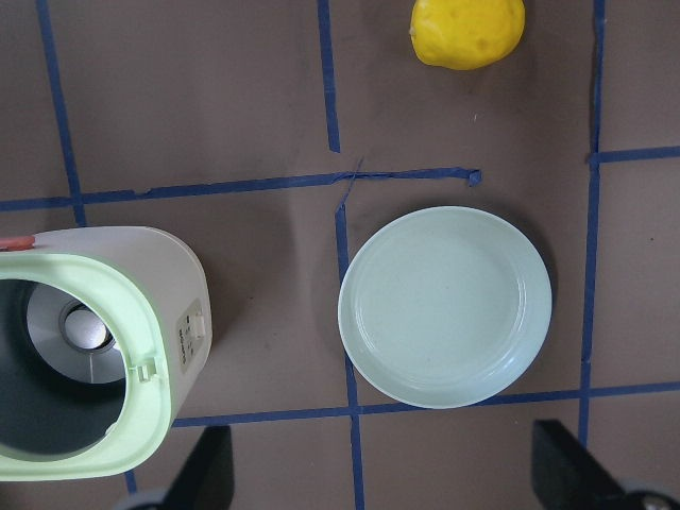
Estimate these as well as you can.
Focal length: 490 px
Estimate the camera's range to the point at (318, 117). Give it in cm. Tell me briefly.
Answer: The z-distance from the camera to the point at (318, 117) is 44.4 centimetres.
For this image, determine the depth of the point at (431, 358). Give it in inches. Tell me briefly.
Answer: In this image, the depth of the point at (431, 358) is roughly 19.3 inches.
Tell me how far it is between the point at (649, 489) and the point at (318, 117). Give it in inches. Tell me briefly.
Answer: The point at (649, 489) and the point at (318, 117) are 20.9 inches apart.
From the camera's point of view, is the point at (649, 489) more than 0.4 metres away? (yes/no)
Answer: Yes.
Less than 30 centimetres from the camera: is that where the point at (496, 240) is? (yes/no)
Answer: No.
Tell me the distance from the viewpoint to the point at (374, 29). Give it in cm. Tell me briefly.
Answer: Looking through the camera, the point at (374, 29) is about 42.7 centimetres away.
